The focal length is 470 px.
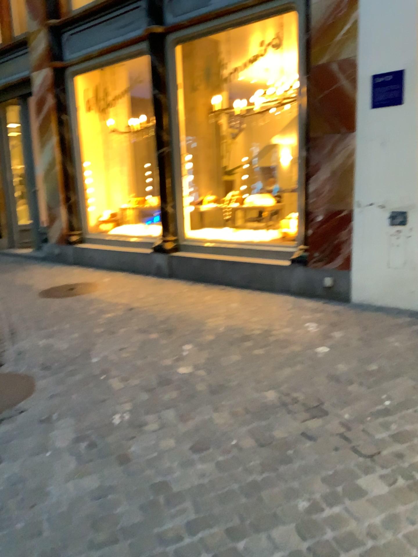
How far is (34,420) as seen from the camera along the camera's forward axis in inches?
103

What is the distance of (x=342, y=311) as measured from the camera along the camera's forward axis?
4.24 m

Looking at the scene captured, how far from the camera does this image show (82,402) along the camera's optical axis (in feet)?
9.10

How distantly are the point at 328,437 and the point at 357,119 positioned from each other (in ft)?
9.89

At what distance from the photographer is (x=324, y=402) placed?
258 cm

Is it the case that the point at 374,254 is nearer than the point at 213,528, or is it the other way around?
the point at 213,528

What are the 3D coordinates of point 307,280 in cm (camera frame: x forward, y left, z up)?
(486, -103, -9)

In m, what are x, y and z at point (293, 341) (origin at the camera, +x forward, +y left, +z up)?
(3.53, -0.65, -0.53)

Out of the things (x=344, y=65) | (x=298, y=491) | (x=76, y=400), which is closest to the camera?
(x=298, y=491)

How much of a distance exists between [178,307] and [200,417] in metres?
2.17

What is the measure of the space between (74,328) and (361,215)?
283 centimetres

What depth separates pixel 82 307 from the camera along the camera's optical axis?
4.80 meters

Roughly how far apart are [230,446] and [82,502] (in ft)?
2.31

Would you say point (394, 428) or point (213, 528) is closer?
point (213, 528)

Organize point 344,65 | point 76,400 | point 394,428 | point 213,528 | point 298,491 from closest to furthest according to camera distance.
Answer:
point 213,528 < point 298,491 < point 394,428 < point 76,400 < point 344,65

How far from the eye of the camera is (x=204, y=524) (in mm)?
1736

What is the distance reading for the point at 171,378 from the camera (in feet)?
9.86

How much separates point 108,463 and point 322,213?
3303 millimetres

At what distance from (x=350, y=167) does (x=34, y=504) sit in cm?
369

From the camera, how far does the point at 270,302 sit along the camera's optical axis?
4578 mm

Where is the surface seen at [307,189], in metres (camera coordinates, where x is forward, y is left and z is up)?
(4.85, -1.03, 0.87)

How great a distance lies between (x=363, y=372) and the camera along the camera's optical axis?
9.61ft

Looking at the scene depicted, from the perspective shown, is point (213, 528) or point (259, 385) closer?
point (213, 528)
